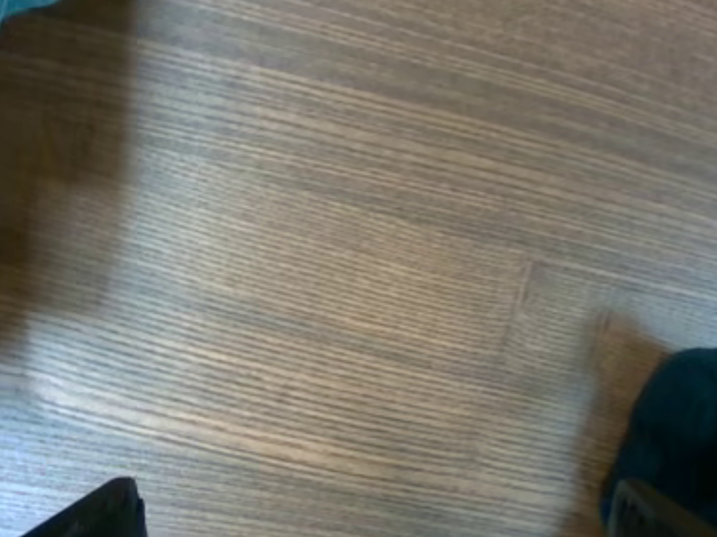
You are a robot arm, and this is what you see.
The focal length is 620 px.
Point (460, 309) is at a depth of 0.23m.
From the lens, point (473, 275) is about 0.23m away.
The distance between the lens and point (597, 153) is 0.24m.
